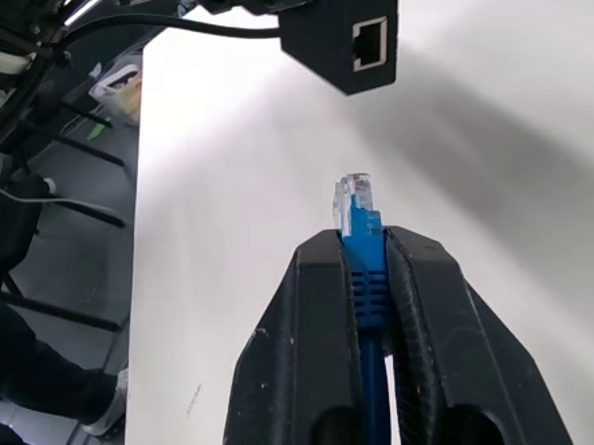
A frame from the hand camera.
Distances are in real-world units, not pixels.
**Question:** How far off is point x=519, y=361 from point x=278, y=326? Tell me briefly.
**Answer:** distance from point x=278, y=326 to point x=519, y=361 is roughly 30 millimeters

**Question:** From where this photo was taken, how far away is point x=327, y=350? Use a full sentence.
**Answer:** The distance between the camera and point x=327, y=350 comes out to 64 millimeters.

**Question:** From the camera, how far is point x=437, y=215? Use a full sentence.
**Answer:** From the viewpoint of this photo, point x=437, y=215 is 234 millimeters away.

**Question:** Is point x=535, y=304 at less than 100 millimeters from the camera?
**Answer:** no

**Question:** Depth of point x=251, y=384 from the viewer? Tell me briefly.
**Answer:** The camera sees point x=251, y=384 at a depth of 64 millimeters.

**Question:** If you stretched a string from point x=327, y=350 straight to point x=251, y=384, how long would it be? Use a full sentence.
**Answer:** The actual distance between point x=327, y=350 and point x=251, y=384 is close to 10 millimeters.

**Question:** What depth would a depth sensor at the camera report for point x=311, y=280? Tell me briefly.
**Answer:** Measured from the camera, point x=311, y=280 is 74 millimeters away.

